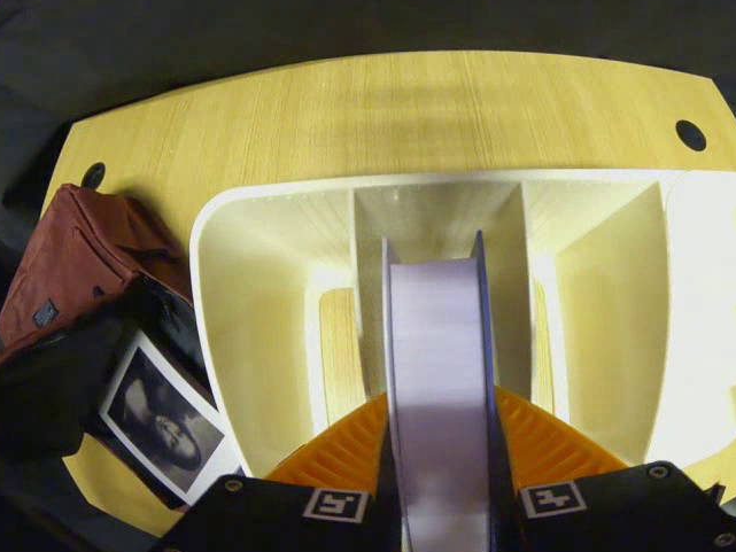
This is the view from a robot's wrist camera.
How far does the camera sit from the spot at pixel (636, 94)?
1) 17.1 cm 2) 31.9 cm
2)
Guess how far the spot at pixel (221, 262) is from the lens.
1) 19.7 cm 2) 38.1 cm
1)
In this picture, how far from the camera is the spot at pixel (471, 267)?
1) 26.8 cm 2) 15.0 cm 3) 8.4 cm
2)
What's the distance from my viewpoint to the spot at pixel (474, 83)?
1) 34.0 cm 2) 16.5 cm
1)
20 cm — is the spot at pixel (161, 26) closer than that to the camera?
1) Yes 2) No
2)
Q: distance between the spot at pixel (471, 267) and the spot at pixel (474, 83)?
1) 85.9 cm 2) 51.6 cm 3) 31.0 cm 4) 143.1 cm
3)
